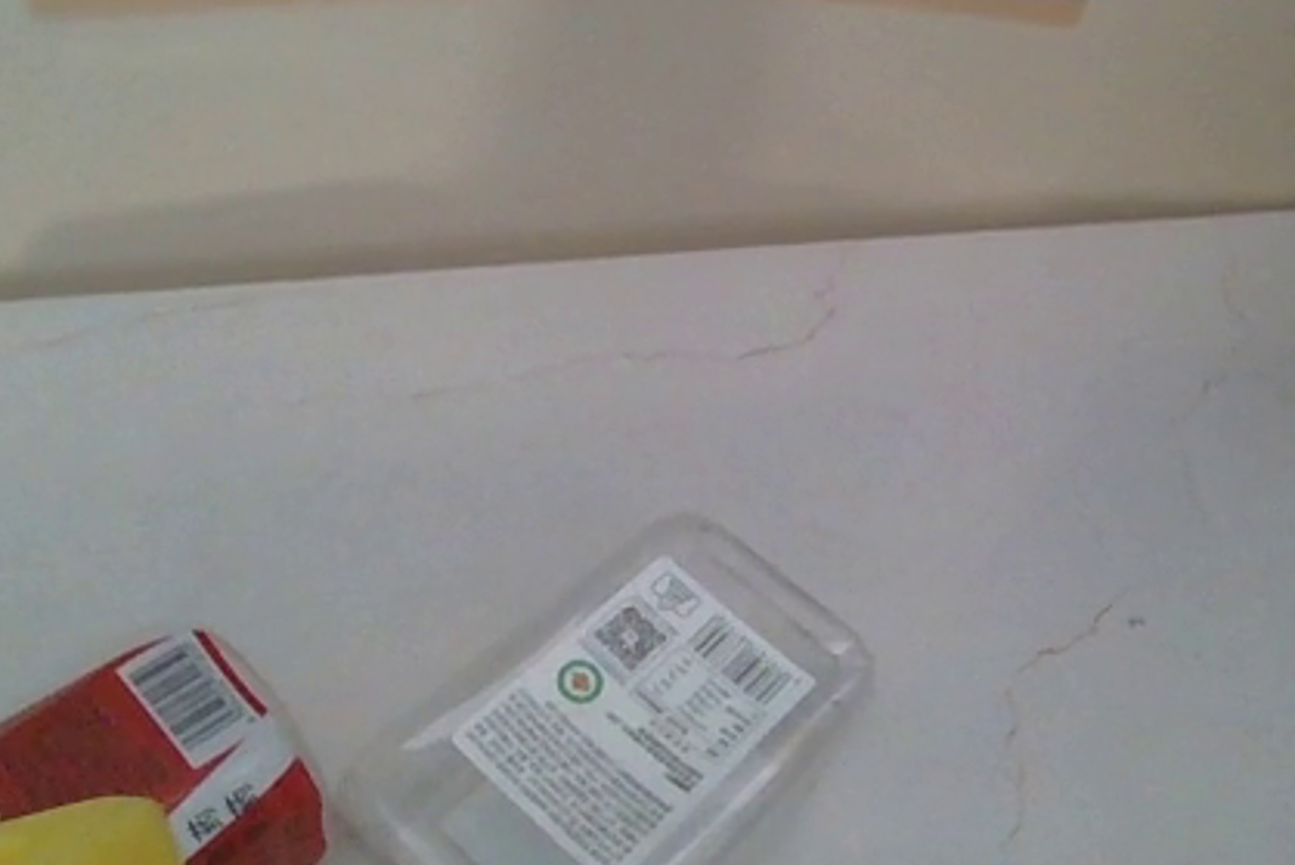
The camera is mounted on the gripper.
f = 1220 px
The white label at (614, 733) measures 0.058 m across.
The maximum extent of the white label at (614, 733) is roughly 0.081 m.
